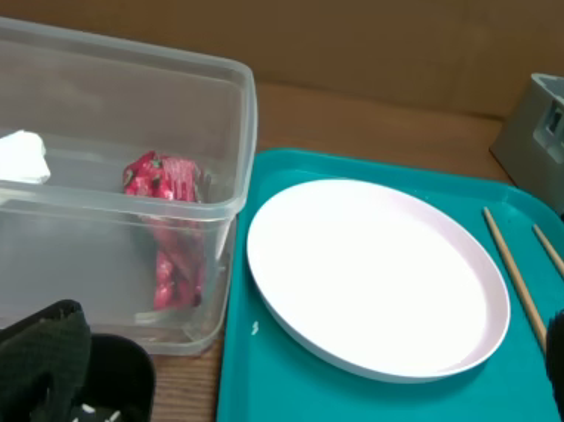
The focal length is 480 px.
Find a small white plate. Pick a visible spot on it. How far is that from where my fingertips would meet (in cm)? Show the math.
Where the fingertips would meet: at (315, 327), depth ≈ 9.5 cm
Small white plate: at (380, 279), depth ≈ 34.3 cm
Ahead = object depth - fingertip depth = 34.3 - 9.5 = 24.8 cm
Right of the fingertips ≈ 4.3 cm
Down from the fingertips ≈ 5.3 cm
Straight-line distance = √(ahead² + right² + down²) = √(24.8² + 4.3² + 5.3²) = 25.7 cm
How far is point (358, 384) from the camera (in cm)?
27.2
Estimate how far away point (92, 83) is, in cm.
35.6
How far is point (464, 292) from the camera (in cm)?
34.6
